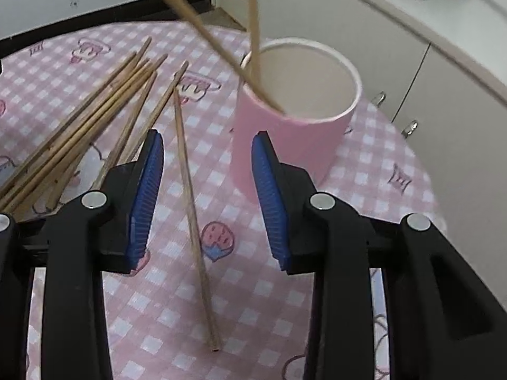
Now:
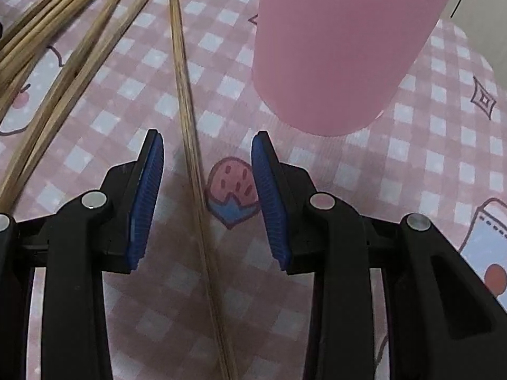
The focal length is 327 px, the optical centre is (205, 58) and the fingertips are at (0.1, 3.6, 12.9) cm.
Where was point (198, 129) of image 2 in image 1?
[195, 204]
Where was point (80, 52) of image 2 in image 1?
[116, 152]
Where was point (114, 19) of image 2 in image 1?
[137, 127]
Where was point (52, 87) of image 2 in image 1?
[99, 175]
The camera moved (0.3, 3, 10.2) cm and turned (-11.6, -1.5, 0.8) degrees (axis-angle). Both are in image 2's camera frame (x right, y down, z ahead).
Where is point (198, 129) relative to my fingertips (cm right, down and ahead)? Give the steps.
In image 1: (195, 204)
Lens distortion: too large to triangulate
Depth ≈ 15.7 cm
Right of the camera = (x − centre x) × depth / focal length = (198 − 205) × 15.7 / 327 = -0.3 cm
Down from the camera = (y − centre y) × depth / focal length = (129 − 58) × 15.7 / 327 = 3.4 cm
Offset = (right, down, depth) − fingertips = (-0.3, 3.4, 15.7) − (0.1, 3.6, 12.9) = (-0.4, -0.2, 2.8) cm
Is that point where the fingertips would close? no
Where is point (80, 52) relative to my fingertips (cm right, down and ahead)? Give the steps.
In image 1: (116, 152)
Lens distortion: small
With the camera's turn undone = (116, 152) rotated by (11.6, 1.5, -0.8) degrees = (129, 84)
Parallax in x = 129 − 80 = 49 px
Pixels from centre = 129 − 205 = -76 px
Depth = (focal length × move right − pixels from centre × move ahead) / parallax = (327 × 0.3 − (-76) × 10.2) / 49 = (98.1 − (-775.2)) / 49 = 873.3 / 49 = 17.8 cm
Right of the camera ≈ -7.2 cm
Down from the camera ≈ -0.4 cm
Offset = (right, down, depth) − fingertips = (-7.2, -0.4, 17.8) − (0.1, 3.6, 12.9) = (-7.3, -4.0, 4.9) cm
Is that point where the fingertips would close? no
